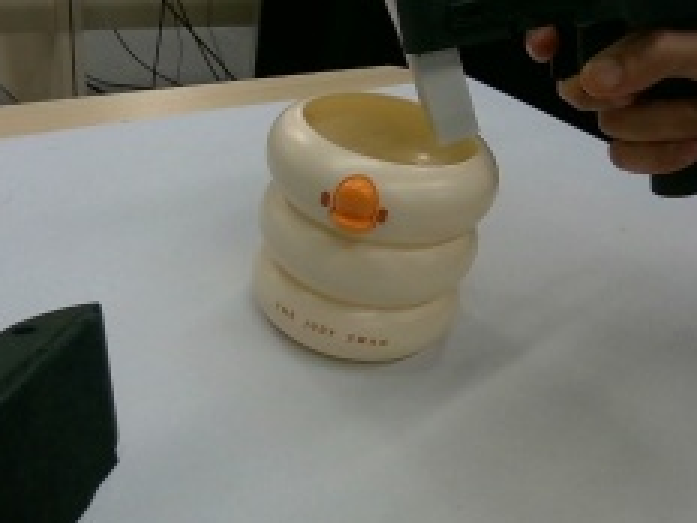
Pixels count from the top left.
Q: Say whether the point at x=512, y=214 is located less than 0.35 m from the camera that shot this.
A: no
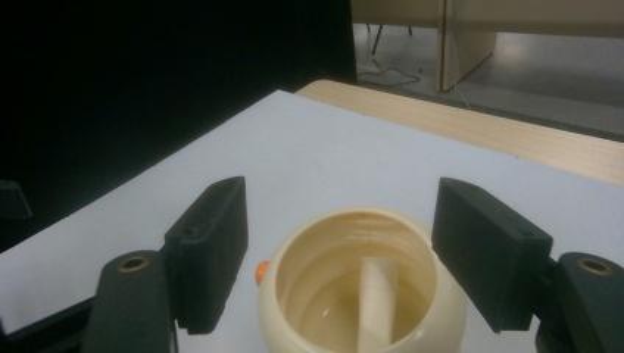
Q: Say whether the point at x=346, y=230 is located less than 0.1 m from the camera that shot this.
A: no
